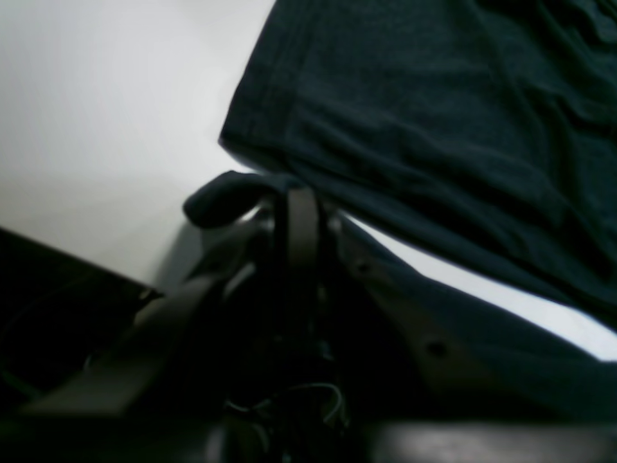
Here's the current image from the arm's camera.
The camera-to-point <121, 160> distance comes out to 17.6 centimetres.
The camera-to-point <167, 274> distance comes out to 16.8 centimetres.
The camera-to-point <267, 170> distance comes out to 19.7 centimetres.
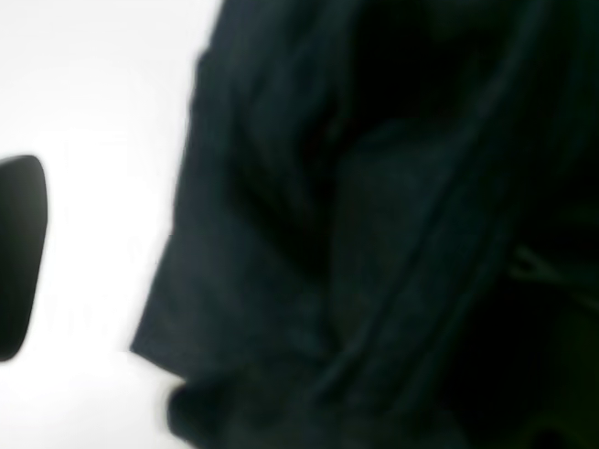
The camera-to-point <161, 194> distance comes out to 17.1 centimetres.
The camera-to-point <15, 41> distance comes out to 17.1 centimetres.
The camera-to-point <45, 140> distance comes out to 17.4 centimetres.
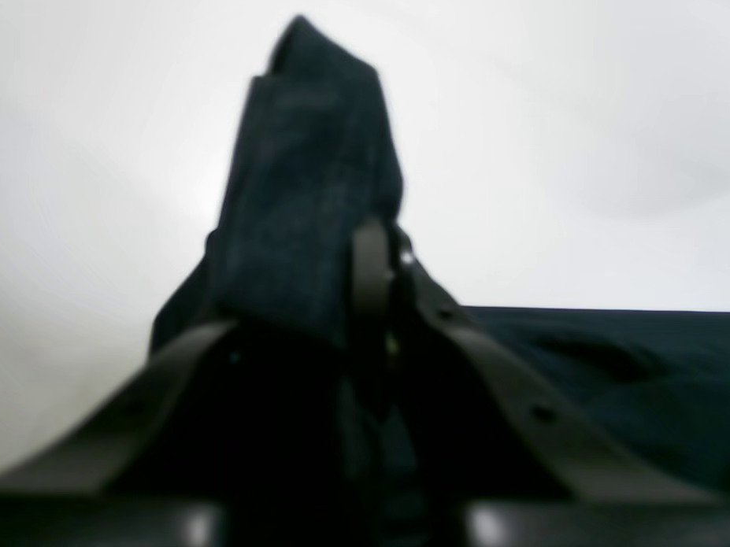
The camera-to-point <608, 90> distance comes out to 35.2 centimetres.
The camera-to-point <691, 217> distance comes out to 31.2 centimetres.
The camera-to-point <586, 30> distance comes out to 38.2 centimetres.
